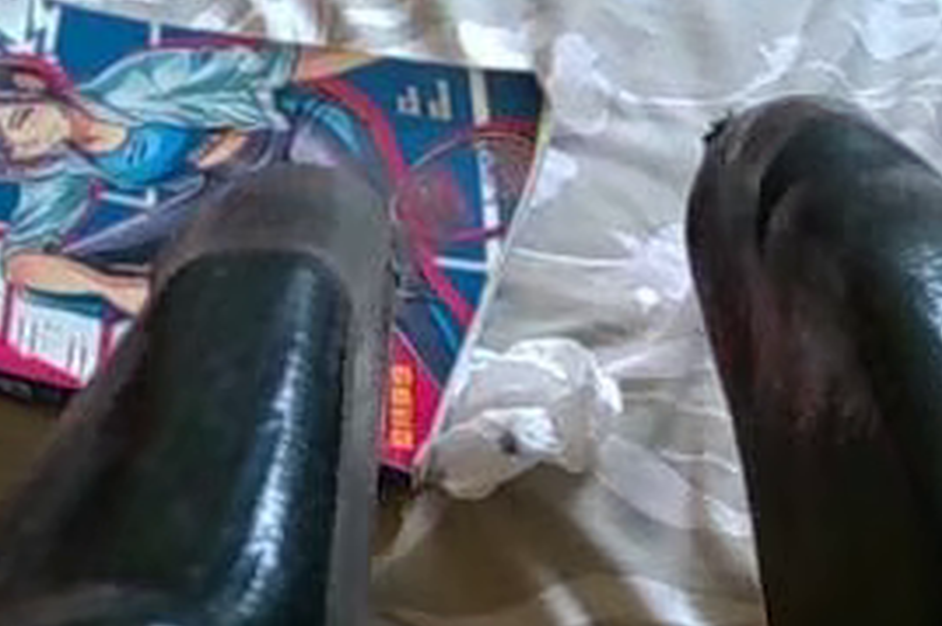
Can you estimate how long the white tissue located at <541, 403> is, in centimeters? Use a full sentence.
The longest side of the white tissue located at <541, 403> is approximately 5.4 centimeters.
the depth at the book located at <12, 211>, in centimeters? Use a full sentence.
The distance between the lens and the book located at <12, 211> is 46.4 centimeters.
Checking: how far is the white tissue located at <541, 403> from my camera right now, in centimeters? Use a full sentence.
The camera sees the white tissue located at <541, 403> at a depth of 41.2 centimeters.
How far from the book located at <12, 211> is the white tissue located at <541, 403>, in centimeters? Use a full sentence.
A straight line from the white tissue located at <541, 403> to the book located at <12, 211> would be 19.2 centimeters long.
